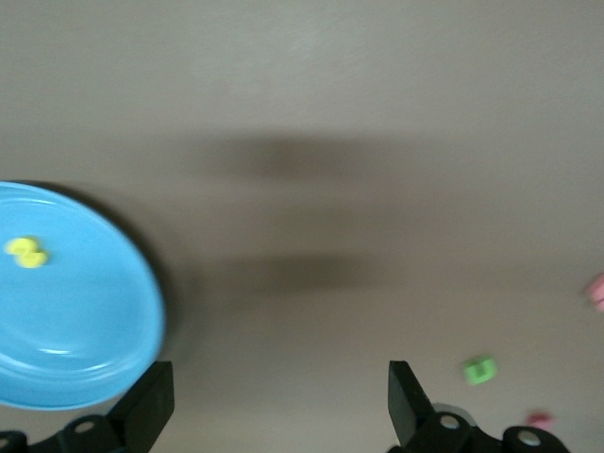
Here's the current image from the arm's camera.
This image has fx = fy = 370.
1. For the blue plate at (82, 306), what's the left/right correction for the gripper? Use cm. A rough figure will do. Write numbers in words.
left seventeen centimetres
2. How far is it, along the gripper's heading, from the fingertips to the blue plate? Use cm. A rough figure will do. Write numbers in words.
thirteen centimetres
